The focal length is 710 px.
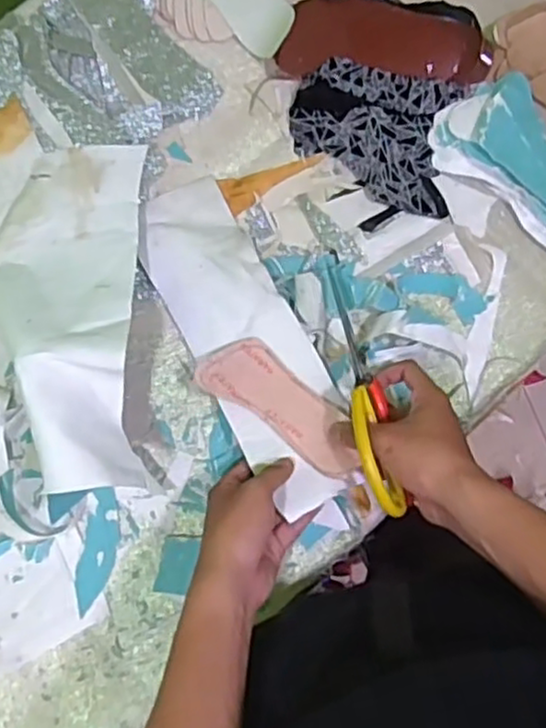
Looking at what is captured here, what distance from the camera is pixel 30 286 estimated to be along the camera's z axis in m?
0.595

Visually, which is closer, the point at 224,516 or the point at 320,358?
the point at 224,516

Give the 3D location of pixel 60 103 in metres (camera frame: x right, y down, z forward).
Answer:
(-0.200, -0.245, 0.652)

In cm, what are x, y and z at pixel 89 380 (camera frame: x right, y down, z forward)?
(-14.0, 1.2, 54.3)

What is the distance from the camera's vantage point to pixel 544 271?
0.678 meters

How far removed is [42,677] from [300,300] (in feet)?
1.311

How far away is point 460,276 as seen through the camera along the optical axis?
0.658 meters

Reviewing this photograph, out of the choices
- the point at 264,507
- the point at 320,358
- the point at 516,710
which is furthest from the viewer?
the point at 320,358

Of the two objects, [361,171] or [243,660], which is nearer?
[243,660]

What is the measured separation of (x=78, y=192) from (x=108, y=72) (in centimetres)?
13.1

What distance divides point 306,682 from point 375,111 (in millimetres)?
493

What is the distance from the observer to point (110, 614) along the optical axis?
0.643m

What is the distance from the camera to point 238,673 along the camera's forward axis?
0.465 m

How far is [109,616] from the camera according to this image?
2.109 feet

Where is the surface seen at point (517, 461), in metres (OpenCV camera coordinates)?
(0.490, 0.194, 1.414)

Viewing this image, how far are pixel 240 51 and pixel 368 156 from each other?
166 millimetres

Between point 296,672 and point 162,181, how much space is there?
1.445 ft

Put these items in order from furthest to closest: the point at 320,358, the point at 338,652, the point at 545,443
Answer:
the point at 545,443
the point at 320,358
the point at 338,652

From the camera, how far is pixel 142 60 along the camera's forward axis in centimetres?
67.4

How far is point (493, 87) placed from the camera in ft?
2.137

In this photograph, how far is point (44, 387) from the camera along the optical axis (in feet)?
1.719

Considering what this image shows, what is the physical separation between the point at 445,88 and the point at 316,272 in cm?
21.7

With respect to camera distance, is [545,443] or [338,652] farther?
[545,443]
